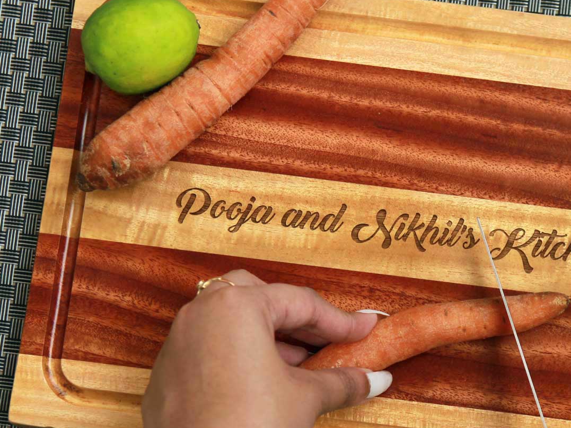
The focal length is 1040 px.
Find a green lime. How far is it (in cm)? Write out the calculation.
Location: (139, 41)
Edge pixels: (85, 56), (198, 24)
Span in pixels = √((198 − 85)² + (56 − 24)²) = 117 px
True span ≈ 5.5 cm
Distance from the camera = focal length × true span ÷ span in pixels = 1040 × 5.5 ÷ 117 = 48.9 cm
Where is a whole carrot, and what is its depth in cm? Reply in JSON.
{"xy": [208, 81], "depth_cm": 50.6}
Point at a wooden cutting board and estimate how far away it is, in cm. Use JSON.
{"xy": [405, 210], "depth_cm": 51.9}
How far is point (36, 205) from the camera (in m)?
0.539
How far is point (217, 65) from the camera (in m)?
0.507
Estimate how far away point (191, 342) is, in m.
0.431
